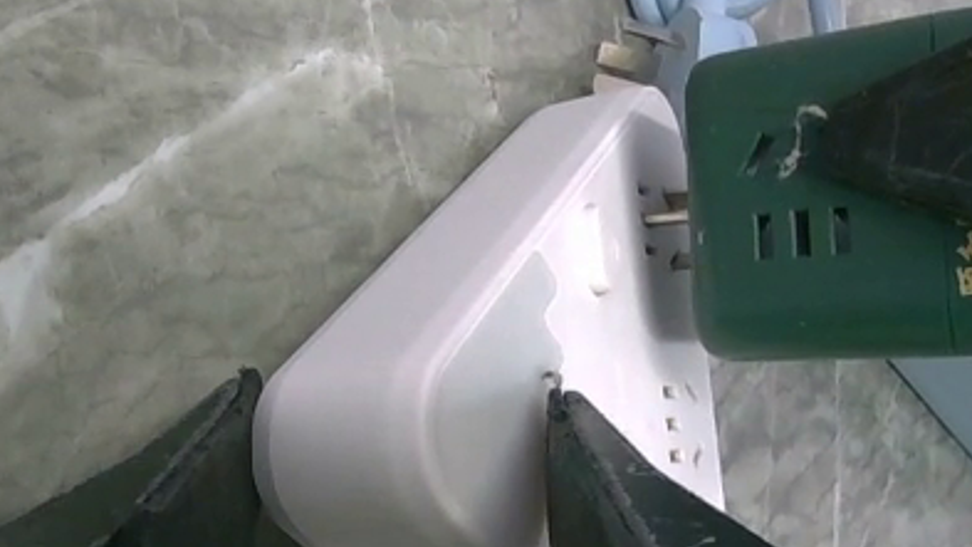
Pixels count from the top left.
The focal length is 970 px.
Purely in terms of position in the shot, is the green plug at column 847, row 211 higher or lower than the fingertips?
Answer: Higher.
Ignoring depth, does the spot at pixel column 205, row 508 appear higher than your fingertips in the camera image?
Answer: No.
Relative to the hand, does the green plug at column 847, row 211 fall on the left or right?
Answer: Right.
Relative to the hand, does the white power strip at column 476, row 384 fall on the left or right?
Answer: Right.
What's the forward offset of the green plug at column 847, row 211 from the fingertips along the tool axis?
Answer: 0.03 m.
